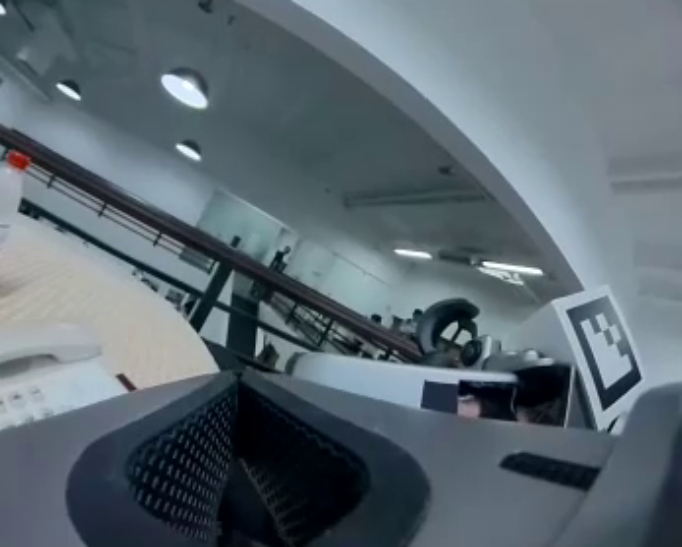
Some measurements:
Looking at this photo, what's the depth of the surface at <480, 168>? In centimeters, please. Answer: 190.3 centimeters
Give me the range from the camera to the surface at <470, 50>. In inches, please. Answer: 63.9 inches
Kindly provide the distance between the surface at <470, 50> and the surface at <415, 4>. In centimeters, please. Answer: 46.1 centimeters
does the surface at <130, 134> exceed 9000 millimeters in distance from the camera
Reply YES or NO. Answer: NO
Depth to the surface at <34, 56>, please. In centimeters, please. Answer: 198.5 centimeters
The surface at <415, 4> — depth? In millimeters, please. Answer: 1391 millimeters
